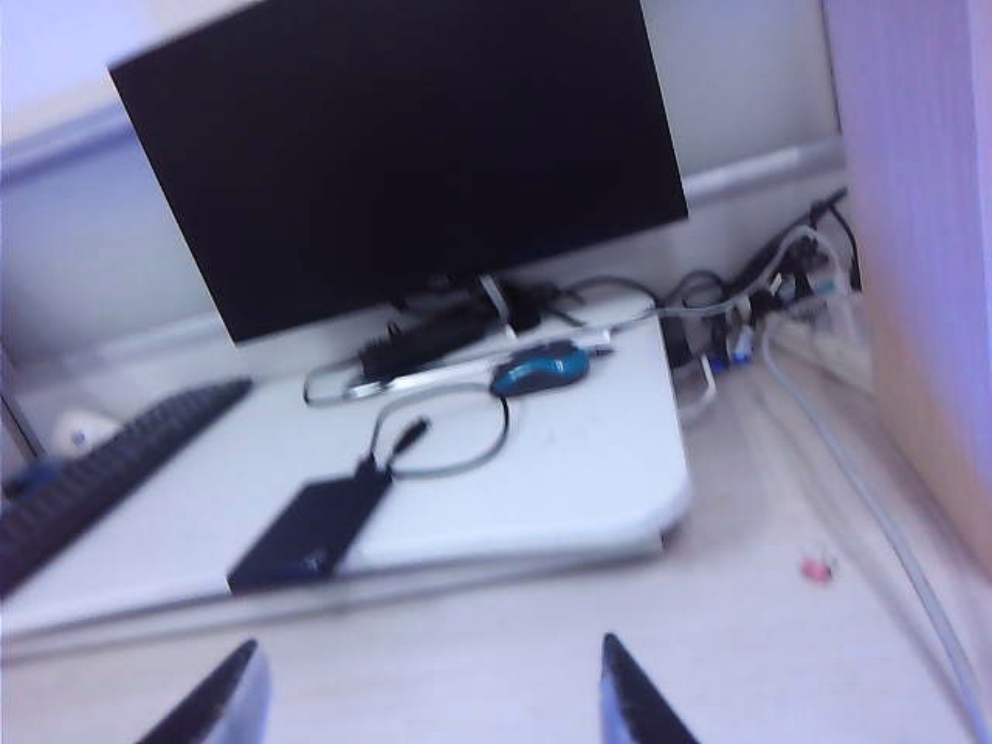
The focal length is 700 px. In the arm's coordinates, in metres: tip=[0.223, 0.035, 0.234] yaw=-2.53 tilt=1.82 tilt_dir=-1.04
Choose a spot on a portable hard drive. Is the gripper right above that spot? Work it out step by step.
Portable hard drive: pixel (312, 532)
Spot straight below the gripper: below the image
Gap right in the image ~ -0.186 m
Gap up in the image ~ 0.369 m
Image right, in the arm's axes = (cos(yaw), sin(yaw)) = (cos(-2.53), sin(-2.53)) = (-0.819, -0.574)
Image up, in the arm's axes = (-sin(yaw), cos(yaw)) = (0.574, -0.819)
Move = gap right * image right + gap up * image up = -0.186 * (-0.819, -0.574) + 0.369 * (0.574, -0.819) = (0.364, -0.195) m
New position = tip + move = (0.223, 0.035) + (0.364, -0.195) = (0.587, -0.160) m
Distance to move = sqrt(0.364**2 + (-0.195)**2) = 0.413 m
Lined up (within 0.02 m)? 0.413 >= 0.02, so no
